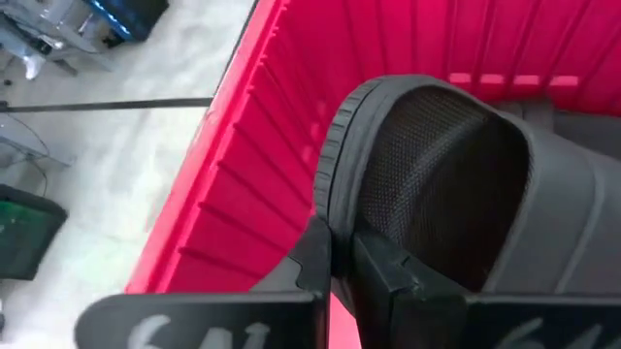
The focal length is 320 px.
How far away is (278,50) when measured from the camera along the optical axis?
0.926 feet

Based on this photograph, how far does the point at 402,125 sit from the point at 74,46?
138.42 inches

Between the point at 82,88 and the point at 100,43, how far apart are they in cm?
46.2

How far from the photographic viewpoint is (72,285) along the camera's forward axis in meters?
1.867

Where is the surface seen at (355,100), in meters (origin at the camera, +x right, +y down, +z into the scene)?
(0.014, -0.025, 0.103)

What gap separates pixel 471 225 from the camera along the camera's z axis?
0.133 meters

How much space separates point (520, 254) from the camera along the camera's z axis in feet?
0.375

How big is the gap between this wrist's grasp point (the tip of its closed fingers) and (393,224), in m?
0.022

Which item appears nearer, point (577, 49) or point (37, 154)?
point (577, 49)

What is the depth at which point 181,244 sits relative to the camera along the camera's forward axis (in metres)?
0.208

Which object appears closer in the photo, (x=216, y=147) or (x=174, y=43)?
(x=216, y=147)

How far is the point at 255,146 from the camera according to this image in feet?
0.873

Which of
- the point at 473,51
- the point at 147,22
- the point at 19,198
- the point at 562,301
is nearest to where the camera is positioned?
the point at 562,301

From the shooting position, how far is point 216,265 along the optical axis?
0.242 metres

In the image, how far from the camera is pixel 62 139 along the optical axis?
105.24 inches

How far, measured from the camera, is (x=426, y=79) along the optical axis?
4.35 inches

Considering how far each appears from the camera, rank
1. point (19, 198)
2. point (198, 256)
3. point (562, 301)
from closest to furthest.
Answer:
point (562, 301)
point (198, 256)
point (19, 198)

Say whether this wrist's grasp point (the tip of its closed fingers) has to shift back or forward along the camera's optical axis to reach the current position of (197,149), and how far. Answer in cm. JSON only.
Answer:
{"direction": "forward", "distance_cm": 11.8}

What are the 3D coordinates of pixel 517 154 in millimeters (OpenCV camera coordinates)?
(83, -9, 126)

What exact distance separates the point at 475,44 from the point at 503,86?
66 millimetres

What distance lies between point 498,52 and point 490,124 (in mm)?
240

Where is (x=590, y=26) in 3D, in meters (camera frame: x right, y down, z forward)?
(0.234, -0.127, 0.262)

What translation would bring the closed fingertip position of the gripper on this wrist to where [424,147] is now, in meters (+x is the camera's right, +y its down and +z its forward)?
(0.033, -0.030, 0.010)

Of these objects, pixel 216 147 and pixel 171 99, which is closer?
pixel 216 147

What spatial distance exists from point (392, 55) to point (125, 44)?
3.452 metres

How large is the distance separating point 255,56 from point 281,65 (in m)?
0.036

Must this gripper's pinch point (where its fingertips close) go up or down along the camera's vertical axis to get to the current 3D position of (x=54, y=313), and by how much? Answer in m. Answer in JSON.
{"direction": "down", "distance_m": 0.781}
